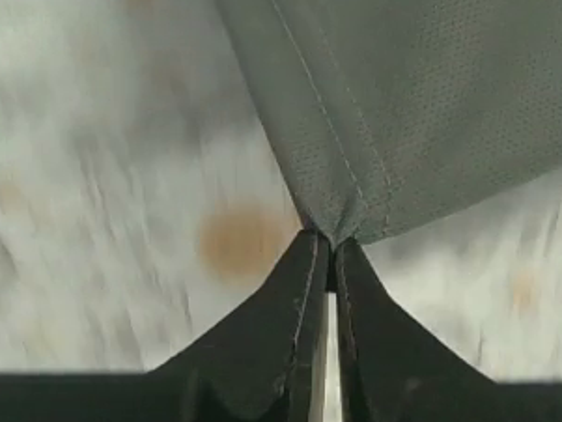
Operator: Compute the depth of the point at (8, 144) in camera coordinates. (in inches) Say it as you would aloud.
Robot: Fourteen inches.
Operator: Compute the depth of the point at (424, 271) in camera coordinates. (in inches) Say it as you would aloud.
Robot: Fourteen inches.
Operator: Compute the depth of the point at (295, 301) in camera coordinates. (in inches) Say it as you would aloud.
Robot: Four inches.
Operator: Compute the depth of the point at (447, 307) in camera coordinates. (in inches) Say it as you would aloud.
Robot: Fourteen inches.
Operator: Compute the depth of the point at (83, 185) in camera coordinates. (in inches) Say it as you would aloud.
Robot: Fourteen inches.
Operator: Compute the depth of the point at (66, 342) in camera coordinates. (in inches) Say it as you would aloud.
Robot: Thirteen inches.
